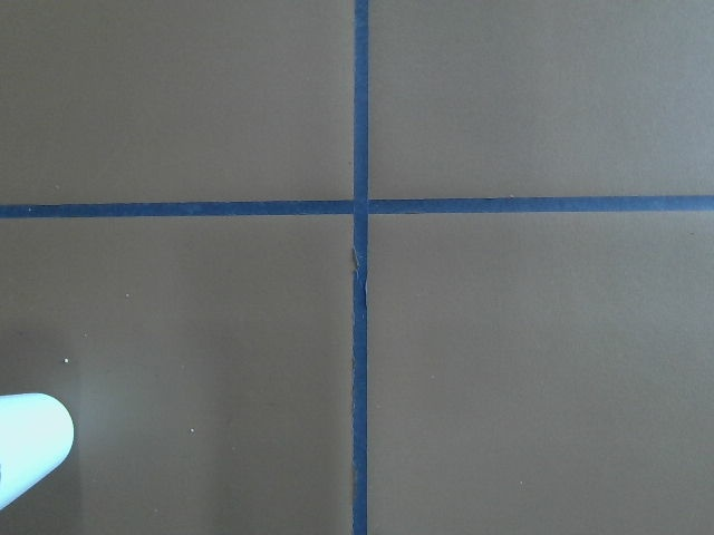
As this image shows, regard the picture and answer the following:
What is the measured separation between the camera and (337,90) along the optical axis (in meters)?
0.367

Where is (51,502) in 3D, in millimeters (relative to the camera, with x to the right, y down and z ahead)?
(-223, 172, 374)

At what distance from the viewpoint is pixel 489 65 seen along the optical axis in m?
0.359

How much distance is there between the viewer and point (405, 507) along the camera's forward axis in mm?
356

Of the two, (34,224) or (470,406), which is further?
(34,224)

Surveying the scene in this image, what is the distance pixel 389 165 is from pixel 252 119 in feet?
0.342

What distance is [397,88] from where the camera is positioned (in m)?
0.364

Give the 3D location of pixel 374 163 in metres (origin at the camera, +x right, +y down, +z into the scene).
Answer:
(0.011, -0.072, 0.364)

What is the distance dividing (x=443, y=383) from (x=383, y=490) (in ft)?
0.279

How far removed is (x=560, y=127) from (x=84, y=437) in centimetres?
40.4

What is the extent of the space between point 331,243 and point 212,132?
0.119m

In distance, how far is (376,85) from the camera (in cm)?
36.5

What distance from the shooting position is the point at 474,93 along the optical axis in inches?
14.17

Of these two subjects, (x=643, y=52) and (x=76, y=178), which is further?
(x=76, y=178)

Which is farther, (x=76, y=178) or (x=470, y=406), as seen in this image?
(x=76, y=178)

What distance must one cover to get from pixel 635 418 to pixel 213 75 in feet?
1.244

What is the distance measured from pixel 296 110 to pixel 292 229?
85mm

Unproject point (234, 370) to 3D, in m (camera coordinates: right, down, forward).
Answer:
(-0.088, 0.075, 0.367)

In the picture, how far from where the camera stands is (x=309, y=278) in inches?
14.36

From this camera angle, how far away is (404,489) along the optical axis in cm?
35.6

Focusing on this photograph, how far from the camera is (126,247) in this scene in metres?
0.375
